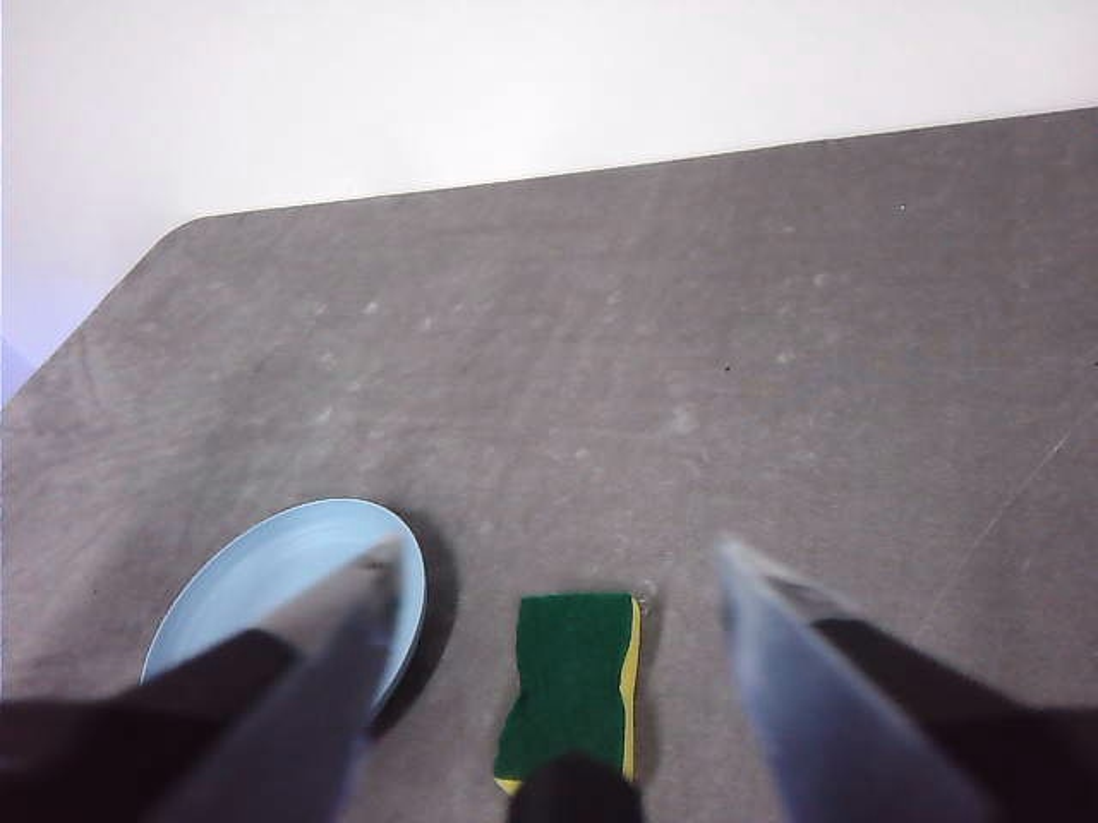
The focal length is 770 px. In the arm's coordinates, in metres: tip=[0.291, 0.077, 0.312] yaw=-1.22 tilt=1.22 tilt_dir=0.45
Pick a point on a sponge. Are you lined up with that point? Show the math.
Sponge: at (570, 681)
Going straight down, the gripper lands: below the picture
Error right in the picture ≈ -0.064 m
Error up in the picture ≈ 0.122 m
Picture right, in the arm's axes = (cos(yaw), sin(yaw)) = (cos(-1.22), sin(-1.22)) = (0.344, -0.939)
Picture up, in the arm's axes = (-sin(yaw), cos(yaw)) = (0.939, 0.344)
Move = error right * picture right + error up * picture up = -0.064 * (0.344, -0.939) + 0.122 * (0.939, 0.344) = (0.093, 0.102) m
Goal = tip + move = (0.291, 0.077) + (0.093, 0.102) = (0.384, 0.179) m
Distance to move = sqrt(0.093^2 + 0.102^2) = 0.138 m
Lined up (within 0.02 m)? 0.138 >= 0.02, so no
